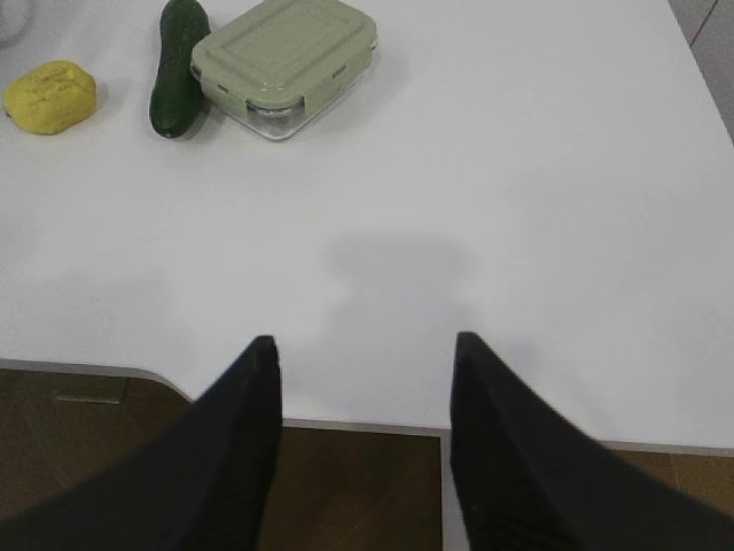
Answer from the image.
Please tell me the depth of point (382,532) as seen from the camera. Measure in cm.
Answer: roughly 102.6 centimeters
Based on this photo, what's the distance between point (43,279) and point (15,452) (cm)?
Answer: roughly 90.0 centimeters
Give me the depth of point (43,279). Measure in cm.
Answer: roughly 37.7 centimeters
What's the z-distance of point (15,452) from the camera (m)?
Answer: roughly 1.069 meters
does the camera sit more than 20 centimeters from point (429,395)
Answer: yes
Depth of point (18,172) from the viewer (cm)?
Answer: roughly 42.8 centimeters
